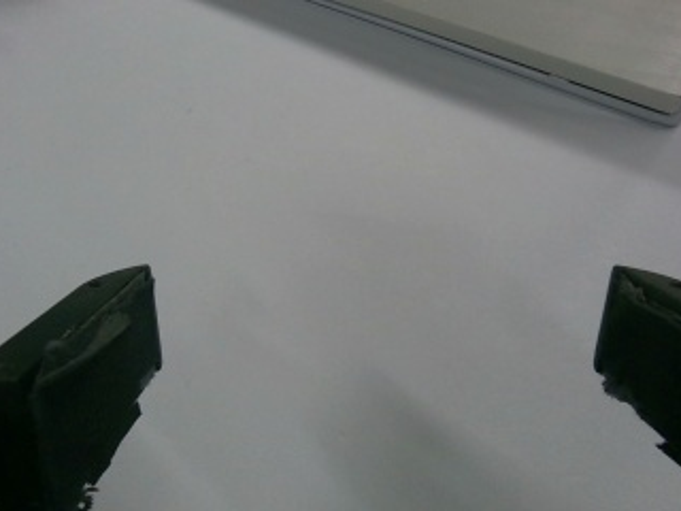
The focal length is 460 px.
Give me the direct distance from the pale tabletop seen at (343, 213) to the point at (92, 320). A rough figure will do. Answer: approx 13 centimeters
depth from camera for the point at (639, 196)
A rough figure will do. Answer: Estimated at 19 centimeters.
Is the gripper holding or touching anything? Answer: No, the gripper is open and there is nothing between its fingers.
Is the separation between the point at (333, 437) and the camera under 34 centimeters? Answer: yep
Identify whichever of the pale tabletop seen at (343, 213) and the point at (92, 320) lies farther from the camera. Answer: the pale tabletop seen at (343, 213)
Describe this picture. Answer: An open gripper with two dark, worn-looking fingers is over a plain pale surface, with the edge of a flat silvery object showing at the top right.
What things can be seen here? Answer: Two dark gripper fingers, a pale flat surface, and part of a thin, flat silvery object with a dark line along its edge.
